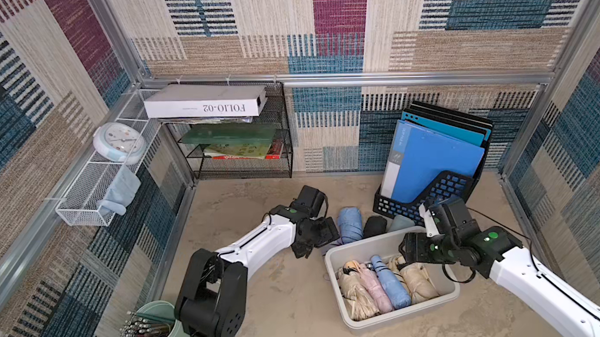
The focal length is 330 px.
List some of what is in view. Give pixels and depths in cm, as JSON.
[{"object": "black wire shelf rack", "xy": [258, 147], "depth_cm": 103.8}, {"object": "white folio box", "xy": [171, 100], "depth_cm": 81.1}, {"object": "grey green folded umbrella", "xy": [399, 222], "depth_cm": 105.1}, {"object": "black folded umbrella", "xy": [375, 225], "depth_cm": 106.3}, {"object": "white round clock", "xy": [124, 143], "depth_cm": 77.0}, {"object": "teal file folder", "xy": [475, 134], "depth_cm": 89.7}]
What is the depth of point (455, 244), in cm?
59.6
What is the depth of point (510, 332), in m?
0.865
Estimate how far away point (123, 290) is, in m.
0.868
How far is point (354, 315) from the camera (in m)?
0.784
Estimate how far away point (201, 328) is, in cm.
50.2
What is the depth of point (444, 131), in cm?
90.5
